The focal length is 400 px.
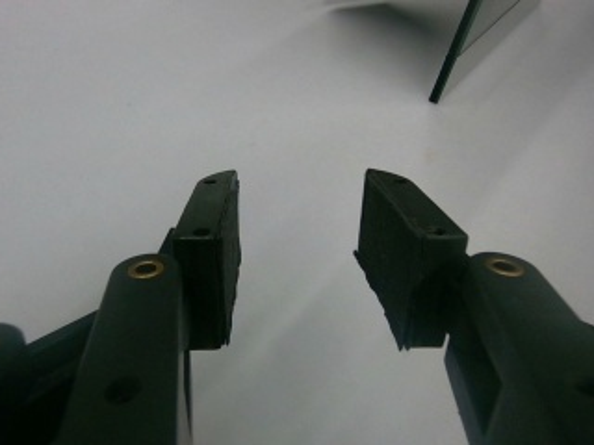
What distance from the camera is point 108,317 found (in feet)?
0.207

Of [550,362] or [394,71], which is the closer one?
[550,362]

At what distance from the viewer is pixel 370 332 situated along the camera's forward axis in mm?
155

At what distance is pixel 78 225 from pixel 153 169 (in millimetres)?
39

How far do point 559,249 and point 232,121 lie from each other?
0.166m

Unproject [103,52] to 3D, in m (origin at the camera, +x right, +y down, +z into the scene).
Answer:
(-0.101, -0.089, 0.204)

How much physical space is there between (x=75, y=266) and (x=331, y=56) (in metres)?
0.178

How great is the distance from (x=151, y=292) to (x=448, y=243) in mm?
56

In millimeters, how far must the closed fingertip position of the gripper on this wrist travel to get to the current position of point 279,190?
74

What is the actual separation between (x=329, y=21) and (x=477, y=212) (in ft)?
0.491

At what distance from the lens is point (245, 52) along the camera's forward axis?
0.224 meters

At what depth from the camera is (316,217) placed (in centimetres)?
17.7

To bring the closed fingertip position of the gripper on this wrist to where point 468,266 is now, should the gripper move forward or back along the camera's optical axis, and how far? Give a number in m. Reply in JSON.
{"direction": "back", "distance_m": 0.030}

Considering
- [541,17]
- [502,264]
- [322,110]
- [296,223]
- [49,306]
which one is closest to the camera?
[502,264]

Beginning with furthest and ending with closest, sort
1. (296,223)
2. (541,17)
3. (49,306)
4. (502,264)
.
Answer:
(541,17), (296,223), (49,306), (502,264)

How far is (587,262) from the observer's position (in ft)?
0.634

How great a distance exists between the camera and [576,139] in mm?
238

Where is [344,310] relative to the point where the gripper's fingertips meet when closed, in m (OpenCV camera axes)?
(0.019, 0.039, 0.050)

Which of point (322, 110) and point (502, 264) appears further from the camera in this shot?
point (322, 110)

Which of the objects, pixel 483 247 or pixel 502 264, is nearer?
pixel 502 264

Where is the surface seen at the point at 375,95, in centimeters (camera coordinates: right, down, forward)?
(4.3, -7.0, 22.6)

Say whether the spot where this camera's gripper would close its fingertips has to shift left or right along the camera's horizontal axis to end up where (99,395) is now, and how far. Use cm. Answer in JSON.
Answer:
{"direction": "left", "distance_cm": 2.4}

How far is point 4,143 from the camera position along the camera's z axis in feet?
0.543

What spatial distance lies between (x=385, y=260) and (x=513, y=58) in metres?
0.240

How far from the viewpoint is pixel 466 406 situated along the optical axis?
0.238ft

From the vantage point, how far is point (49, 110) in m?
0.179

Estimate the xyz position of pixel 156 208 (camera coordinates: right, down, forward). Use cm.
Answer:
(-5.8, -0.6, 16.4)
